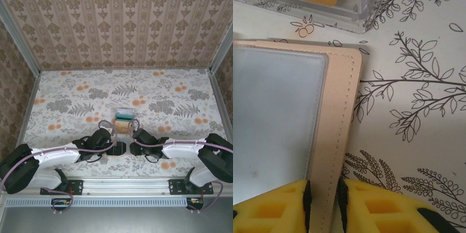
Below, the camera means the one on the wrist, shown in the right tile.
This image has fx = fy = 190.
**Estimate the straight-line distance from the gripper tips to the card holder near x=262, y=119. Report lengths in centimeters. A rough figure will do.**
Something like 5 centimeters.

